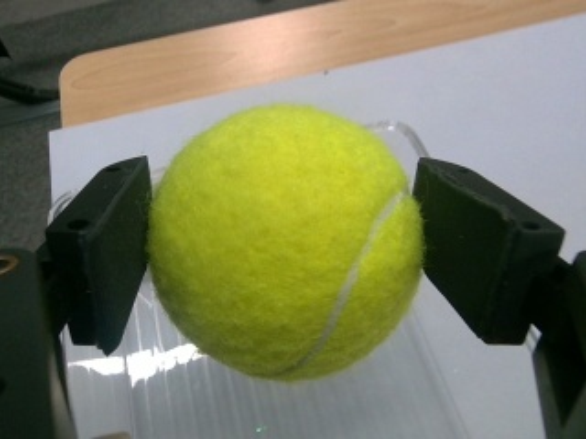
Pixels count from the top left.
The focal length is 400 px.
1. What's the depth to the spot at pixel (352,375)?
About 197 mm.
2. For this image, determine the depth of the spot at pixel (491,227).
About 79 mm.
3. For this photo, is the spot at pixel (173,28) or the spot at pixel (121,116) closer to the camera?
The spot at pixel (121,116).
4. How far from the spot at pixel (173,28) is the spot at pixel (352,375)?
About 1404 mm.
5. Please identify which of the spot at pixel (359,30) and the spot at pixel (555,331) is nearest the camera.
The spot at pixel (555,331).
